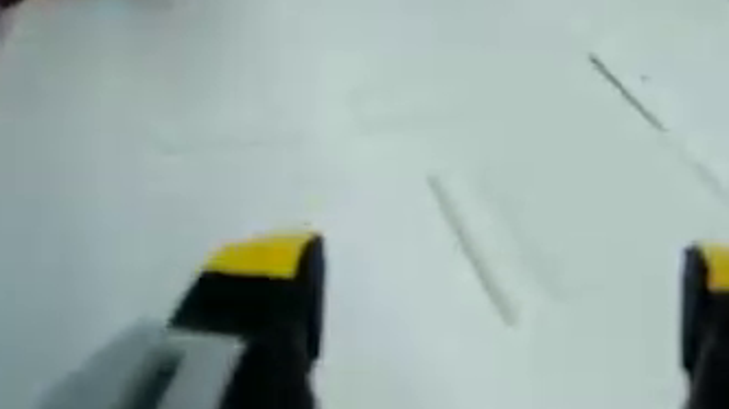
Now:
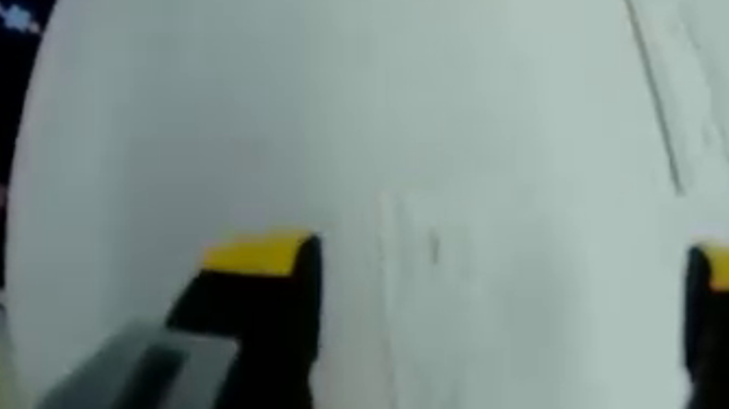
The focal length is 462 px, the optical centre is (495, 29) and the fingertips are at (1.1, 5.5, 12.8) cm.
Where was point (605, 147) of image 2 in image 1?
[433, 298]
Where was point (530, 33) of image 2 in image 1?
[353, 216]
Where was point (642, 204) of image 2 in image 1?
[477, 337]
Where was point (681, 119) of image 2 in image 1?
[496, 264]
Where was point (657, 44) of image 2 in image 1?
[464, 209]
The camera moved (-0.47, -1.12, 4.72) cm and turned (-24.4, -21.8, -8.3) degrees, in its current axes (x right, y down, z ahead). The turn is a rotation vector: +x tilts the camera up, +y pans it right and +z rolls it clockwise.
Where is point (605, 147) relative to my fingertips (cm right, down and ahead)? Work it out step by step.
In image 1: (433, 298)
Lens distortion: too large to triangulate
Estimated depth ≈ 18.2 cm
Right of the camera ≈ 4.5 cm
Down from the camera ≈ 4.9 cm
From the fingertips = (right, down, depth) − fingertips = (4.5, 4.9, 18.2) − (1.1, 5.5, 12.8) = (3.4, -0.6, 5.4) cm
Between the fingers? no
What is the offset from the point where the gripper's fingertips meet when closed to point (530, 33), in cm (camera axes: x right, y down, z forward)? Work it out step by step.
In image 1: (353, 216)
Lens distortion: too large to triangulate
Estimated depth ≈ 20.7 cm
Right of the camera = (x − centre x) × depth ÷ focal length = (530 − 495) × 20.7 ÷ 462 = 1.6 cm
Down from the camera = (y − centre y) × depth ÷ focal length = (33 − 29) × 20.7 ÷ 462 = 0.2 cm
From the fingertips = (right, down, depth) − fingertips = (1.6, 0.2, 20.7) − (1.1, 5.5, 12.8) = (0.5, -5.3, 7.9) cm
Between the fingers? no
